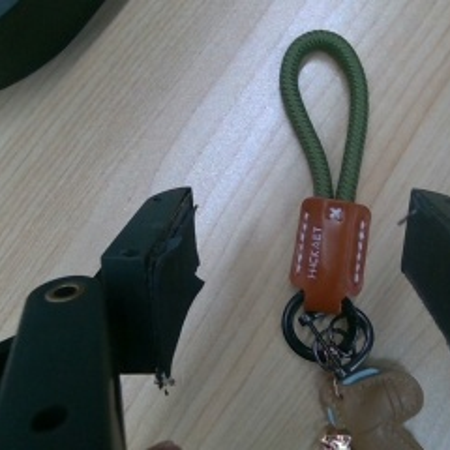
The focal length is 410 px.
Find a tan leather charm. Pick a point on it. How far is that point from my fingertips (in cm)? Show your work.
Where the fingertips would meet: at (293, 207), depth ~ 10.8 cm
Tan leather charm: at (370, 404), depth ~ 14.6 cm
Forward = object depth - fingertip depth = 14.6 - 10.8 = 3.8 cm
Right of the fingertips ~ 2.9 cm
Down from the fingertips ~ 6.9 cm
Straight-line distance = sqrt(forward**2 + right**2 + down**2) = sqrt(3.8**2 + 2.9**2 + 6.9**2) = 8.4 cm
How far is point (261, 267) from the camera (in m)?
0.155
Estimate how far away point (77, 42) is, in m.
0.160
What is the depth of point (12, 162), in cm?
15.8
